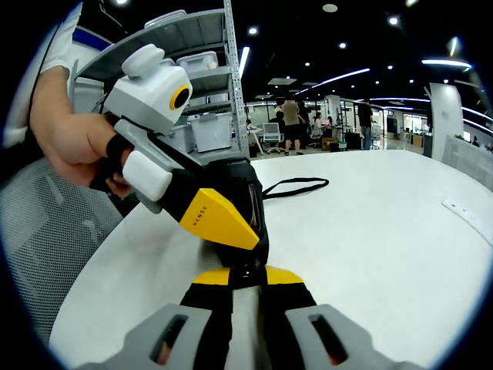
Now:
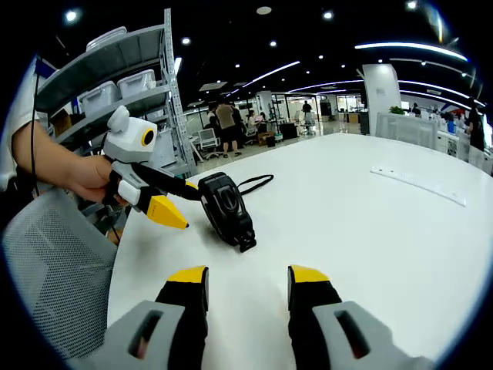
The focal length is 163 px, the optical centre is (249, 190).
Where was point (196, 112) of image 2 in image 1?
[263, 104]
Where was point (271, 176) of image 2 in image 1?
[326, 181]
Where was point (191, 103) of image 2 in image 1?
[259, 95]
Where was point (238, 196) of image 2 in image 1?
[254, 196]
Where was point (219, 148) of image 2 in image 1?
[282, 144]
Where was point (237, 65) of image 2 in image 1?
[307, 64]
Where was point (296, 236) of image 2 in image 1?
[328, 284]
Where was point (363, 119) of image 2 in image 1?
[427, 143]
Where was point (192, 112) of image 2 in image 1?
[260, 105]
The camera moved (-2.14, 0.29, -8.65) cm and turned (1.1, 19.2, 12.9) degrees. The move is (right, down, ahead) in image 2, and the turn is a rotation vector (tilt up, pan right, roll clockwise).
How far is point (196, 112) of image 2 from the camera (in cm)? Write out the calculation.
Match in image 1: (263, 104)
Lens distortion: too large to triangulate
Depth by eye ≈ 520.3 cm
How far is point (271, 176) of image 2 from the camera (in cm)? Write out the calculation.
Match in image 1: (326, 181)
Lens distortion: too large to triangulate
Depth by eye ≈ 40.1 cm
